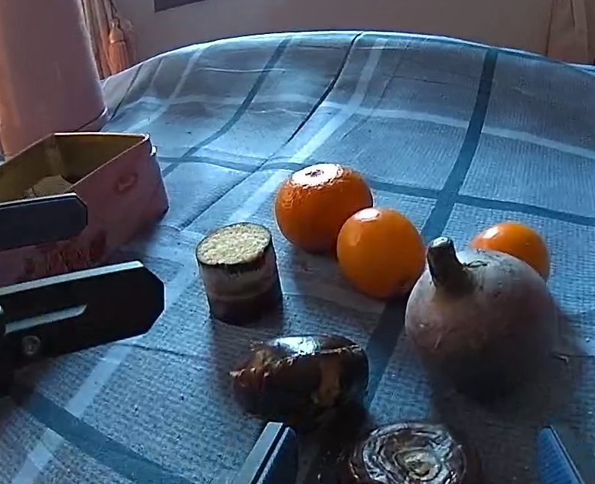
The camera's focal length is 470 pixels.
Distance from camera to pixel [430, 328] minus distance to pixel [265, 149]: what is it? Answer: -21.8 cm
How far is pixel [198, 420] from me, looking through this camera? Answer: 15.5 cm
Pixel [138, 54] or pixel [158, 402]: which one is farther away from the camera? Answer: pixel [138, 54]
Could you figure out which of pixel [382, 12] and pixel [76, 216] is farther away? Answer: pixel [382, 12]
